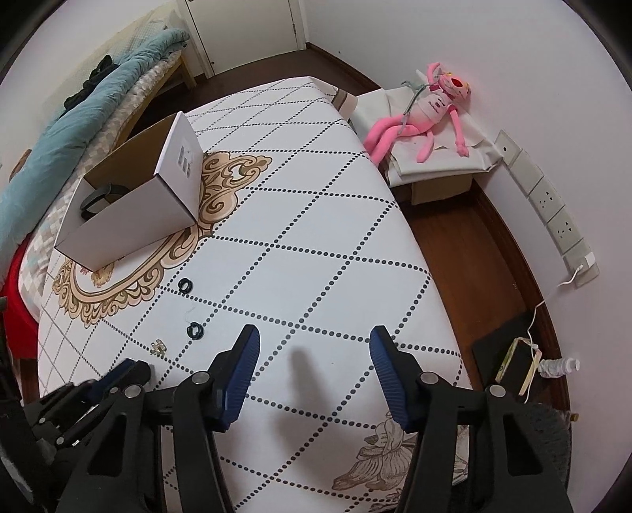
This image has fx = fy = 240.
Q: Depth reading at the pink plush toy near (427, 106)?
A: approximately 0.522 metres
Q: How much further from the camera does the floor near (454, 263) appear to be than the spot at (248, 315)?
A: approximately 0.444 metres
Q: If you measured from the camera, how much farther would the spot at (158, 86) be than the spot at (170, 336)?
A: approximately 0.661 metres
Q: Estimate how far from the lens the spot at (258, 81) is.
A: approximately 1.279 metres
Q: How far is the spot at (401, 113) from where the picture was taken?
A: approximately 0.614 metres
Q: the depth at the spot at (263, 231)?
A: approximately 0.197 metres
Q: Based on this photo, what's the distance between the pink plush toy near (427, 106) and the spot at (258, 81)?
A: approximately 1.325 metres
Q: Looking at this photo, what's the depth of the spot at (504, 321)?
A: approximately 0.521 metres
